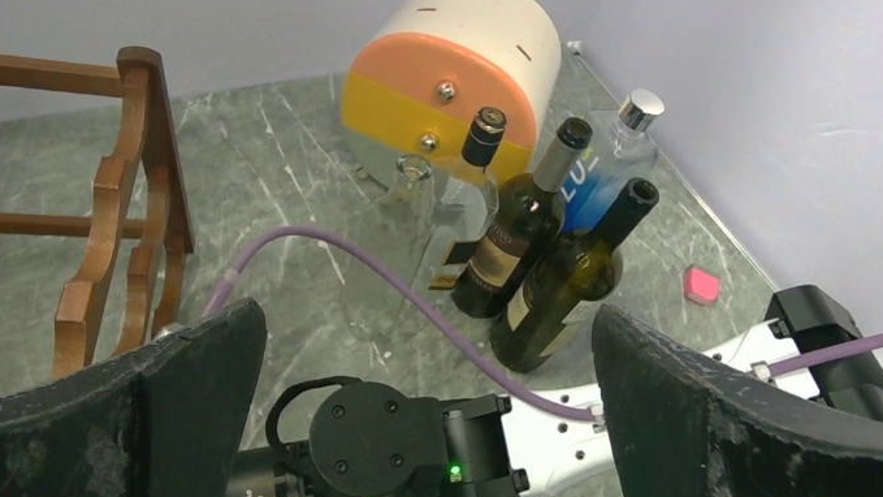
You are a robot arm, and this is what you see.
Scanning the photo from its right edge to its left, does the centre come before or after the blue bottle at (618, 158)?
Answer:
After
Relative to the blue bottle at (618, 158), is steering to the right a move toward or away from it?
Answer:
Toward
